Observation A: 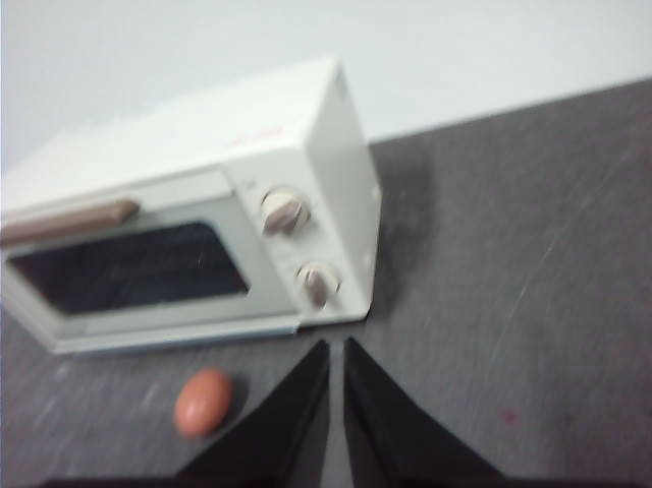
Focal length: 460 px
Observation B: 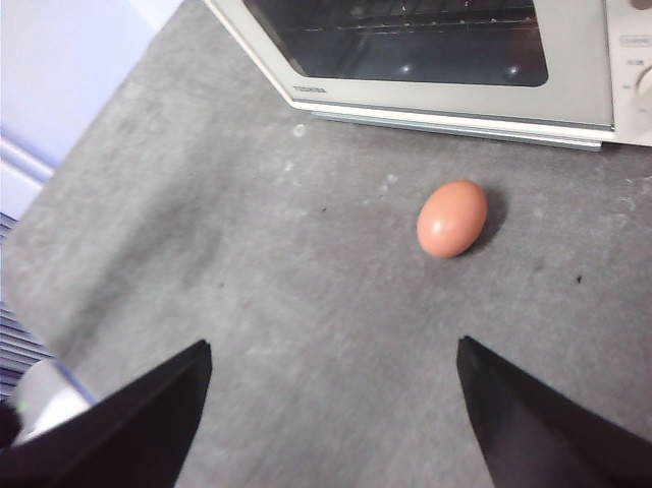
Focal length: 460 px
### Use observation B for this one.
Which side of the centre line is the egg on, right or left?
Right

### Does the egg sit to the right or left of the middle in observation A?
Left

